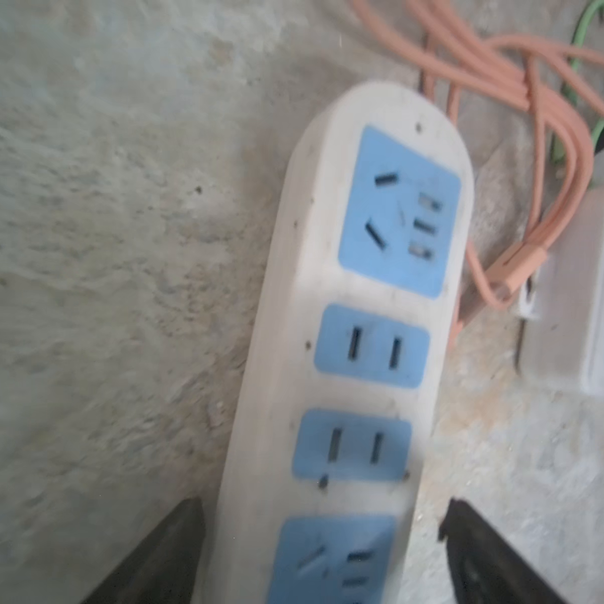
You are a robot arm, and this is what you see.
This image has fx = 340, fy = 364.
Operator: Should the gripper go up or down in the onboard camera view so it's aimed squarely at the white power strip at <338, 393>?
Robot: up
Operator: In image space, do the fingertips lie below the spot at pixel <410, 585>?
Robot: no
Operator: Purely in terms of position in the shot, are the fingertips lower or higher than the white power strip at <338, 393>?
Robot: lower
